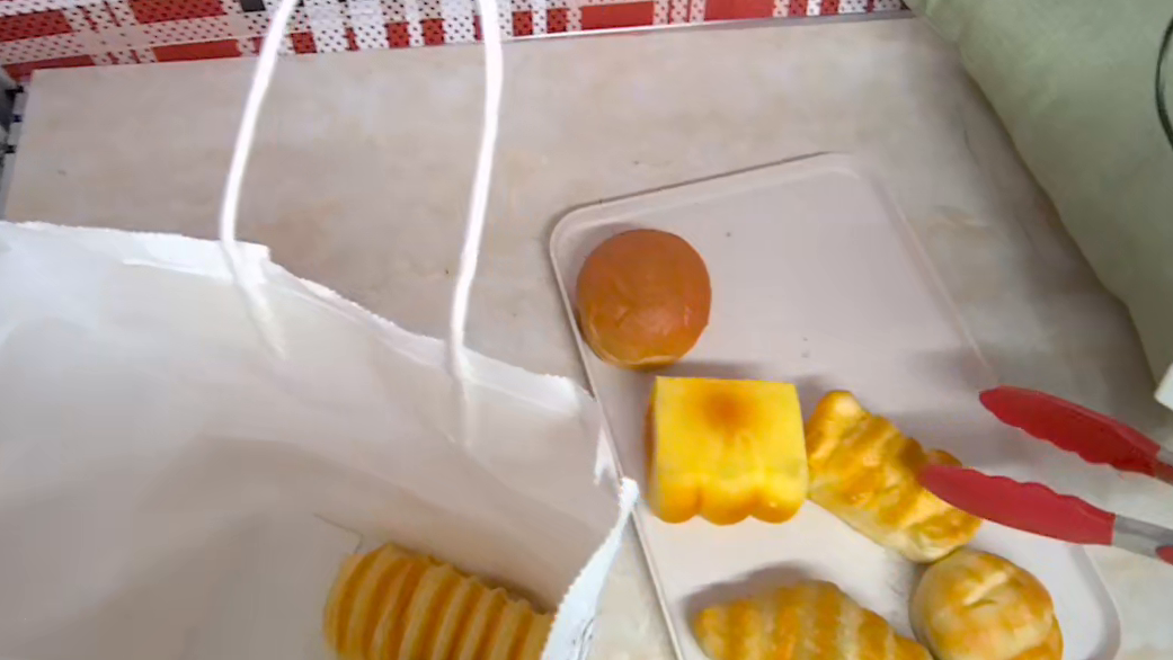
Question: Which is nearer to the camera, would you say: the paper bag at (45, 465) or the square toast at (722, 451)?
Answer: The paper bag is the nearer one.

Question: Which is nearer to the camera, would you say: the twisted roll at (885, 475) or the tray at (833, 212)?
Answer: The twisted roll is the nearer one.

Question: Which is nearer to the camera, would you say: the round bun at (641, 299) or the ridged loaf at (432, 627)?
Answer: The ridged loaf is the nearer one.

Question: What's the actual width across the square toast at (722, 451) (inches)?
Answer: I'd say 3.7in.

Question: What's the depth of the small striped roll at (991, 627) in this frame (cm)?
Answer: The small striped roll at (991, 627) sits about 41.3cm away.

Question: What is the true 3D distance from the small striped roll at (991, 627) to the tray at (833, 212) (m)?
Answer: Estimated: 0.305m.

